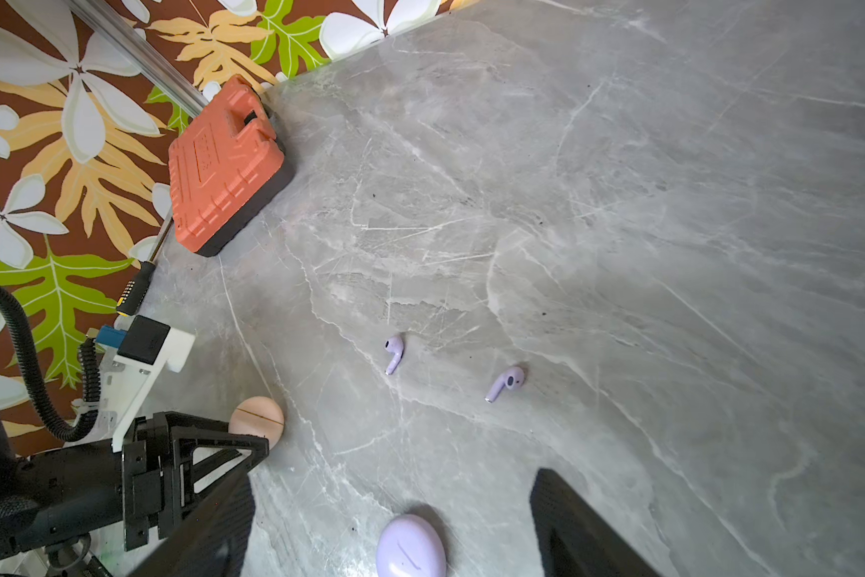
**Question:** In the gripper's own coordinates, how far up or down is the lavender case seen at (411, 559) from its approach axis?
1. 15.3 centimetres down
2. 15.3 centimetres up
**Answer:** 1

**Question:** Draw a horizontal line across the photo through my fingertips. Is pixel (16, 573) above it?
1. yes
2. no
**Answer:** 2

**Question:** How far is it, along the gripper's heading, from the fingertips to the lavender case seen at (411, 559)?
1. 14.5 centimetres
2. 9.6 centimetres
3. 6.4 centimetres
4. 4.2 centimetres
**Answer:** 3

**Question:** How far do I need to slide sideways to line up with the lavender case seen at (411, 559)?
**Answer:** 1.6 centimetres right

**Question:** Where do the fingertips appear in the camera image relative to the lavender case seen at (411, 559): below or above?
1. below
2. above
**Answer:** 2

